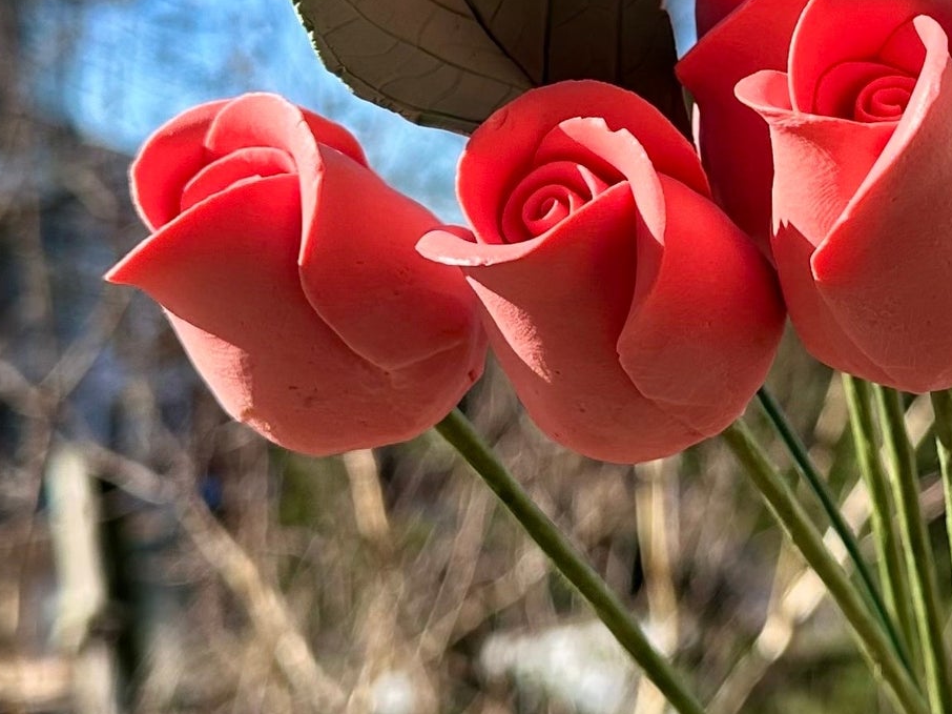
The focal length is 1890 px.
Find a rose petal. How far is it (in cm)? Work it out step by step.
Pixel: (939, 241)
Opposite edges: (927, 387), (944, 33)
Span in the image = √((944 - 927)² + (387 - 33)²) = 354 px
Physical span ≈ 4.6 cm
Distance from the camera = focal length × physical span / span in the image = 1890 × 4.6 / 354 = 24.6 cm
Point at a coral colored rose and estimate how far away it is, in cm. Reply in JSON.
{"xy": [905, 179], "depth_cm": 23.7}
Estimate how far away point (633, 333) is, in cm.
24.7
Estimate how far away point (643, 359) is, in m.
0.250
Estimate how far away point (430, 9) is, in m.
0.285
